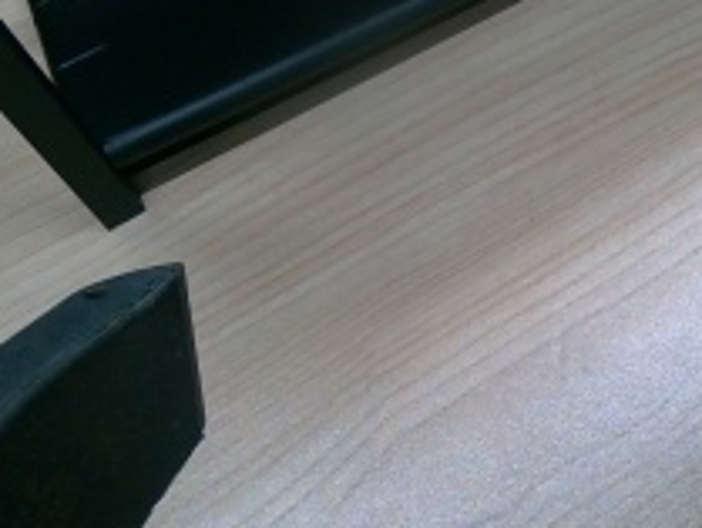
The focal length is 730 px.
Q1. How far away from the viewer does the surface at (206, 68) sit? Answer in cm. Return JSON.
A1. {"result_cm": 22.3}

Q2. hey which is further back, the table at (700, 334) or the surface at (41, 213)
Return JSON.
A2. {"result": "surface at (41, 213)"}

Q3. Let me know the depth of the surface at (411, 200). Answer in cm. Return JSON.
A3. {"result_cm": 17.7}

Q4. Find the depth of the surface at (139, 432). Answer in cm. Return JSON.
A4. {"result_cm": 8.7}

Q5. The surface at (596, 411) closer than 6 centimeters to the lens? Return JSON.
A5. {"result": false}

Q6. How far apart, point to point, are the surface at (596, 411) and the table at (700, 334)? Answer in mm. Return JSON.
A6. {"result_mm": 26}

